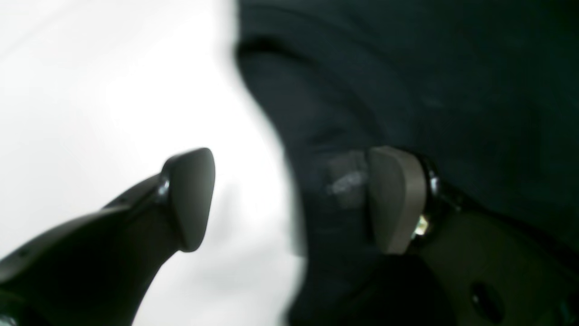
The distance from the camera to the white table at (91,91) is 209 mm.
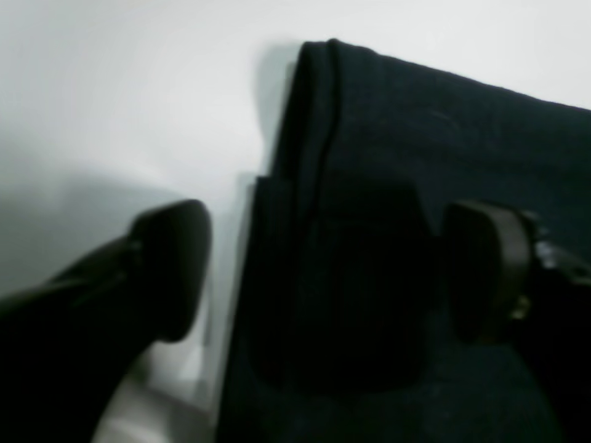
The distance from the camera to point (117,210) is 123 mm.
